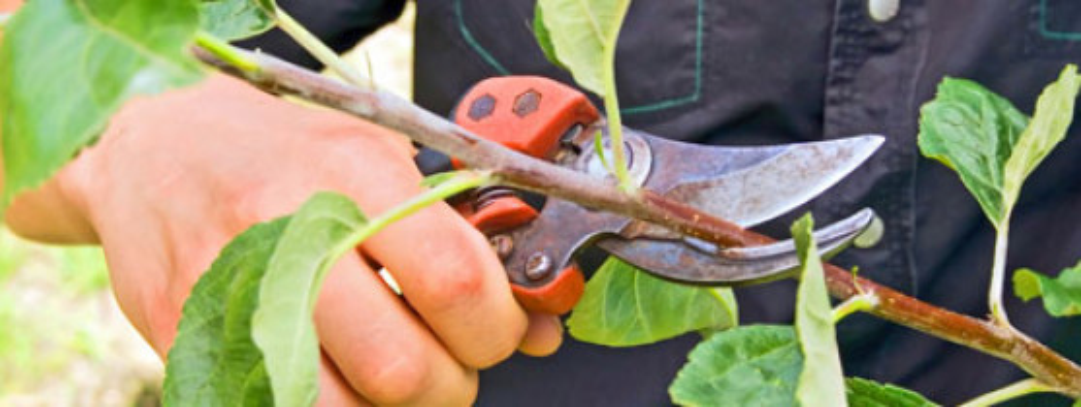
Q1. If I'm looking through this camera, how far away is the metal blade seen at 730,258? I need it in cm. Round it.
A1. approx. 60 centimeters

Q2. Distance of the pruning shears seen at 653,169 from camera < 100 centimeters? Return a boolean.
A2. true

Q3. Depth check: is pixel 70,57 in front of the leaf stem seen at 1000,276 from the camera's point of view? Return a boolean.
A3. true

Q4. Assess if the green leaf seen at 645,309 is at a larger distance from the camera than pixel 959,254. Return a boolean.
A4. false

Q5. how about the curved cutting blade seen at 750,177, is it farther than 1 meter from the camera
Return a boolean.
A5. false

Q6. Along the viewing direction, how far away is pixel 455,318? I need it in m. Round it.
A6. approx. 0.66 meters

